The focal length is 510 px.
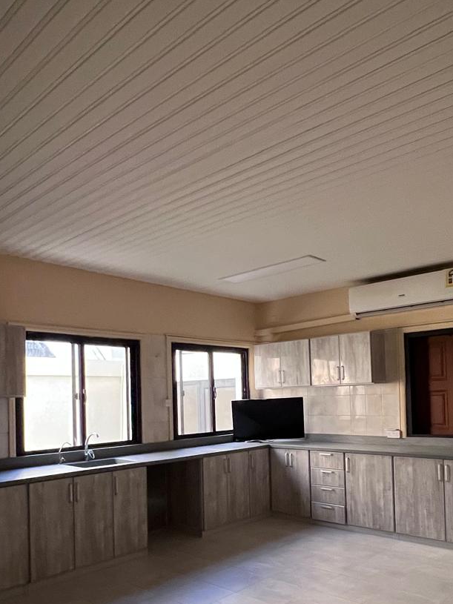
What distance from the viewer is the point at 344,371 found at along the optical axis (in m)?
5.67

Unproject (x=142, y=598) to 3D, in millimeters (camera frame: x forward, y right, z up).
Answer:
(3339, -607, -2151)

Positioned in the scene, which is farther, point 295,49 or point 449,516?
point 449,516

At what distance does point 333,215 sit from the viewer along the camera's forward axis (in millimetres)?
3847

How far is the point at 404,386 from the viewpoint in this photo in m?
5.45

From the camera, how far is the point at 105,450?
193 inches

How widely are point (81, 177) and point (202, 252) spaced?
170 centimetres

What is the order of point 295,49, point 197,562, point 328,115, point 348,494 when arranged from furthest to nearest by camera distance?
1. point 348,494
2. point 197,562
3. point 328,115
4. point 295,49

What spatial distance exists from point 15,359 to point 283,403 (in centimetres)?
329

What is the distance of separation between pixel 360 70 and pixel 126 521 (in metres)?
3.80

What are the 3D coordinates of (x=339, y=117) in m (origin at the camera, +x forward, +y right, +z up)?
(2.60, 0.53, 0.83)

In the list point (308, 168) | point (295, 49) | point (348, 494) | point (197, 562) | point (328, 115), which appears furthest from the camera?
point (348, 494)

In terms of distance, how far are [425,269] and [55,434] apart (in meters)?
4.07

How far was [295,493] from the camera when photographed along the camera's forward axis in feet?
18.1

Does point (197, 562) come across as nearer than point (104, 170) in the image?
No

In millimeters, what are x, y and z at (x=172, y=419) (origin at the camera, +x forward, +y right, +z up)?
(5676, -627, -1392)

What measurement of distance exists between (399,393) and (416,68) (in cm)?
392

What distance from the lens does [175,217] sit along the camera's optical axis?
3.76m

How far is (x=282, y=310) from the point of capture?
675 cm

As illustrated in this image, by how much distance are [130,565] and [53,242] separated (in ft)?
9.20

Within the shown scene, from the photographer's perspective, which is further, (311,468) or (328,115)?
(311,468)

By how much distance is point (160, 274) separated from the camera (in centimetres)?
540

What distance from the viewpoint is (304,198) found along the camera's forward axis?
11.6 feet
